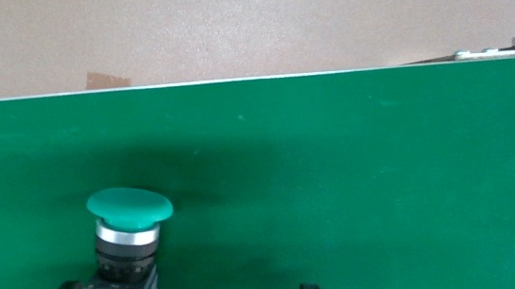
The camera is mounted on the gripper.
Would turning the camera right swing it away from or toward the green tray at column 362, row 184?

Toward.

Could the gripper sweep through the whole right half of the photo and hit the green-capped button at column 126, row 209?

No.

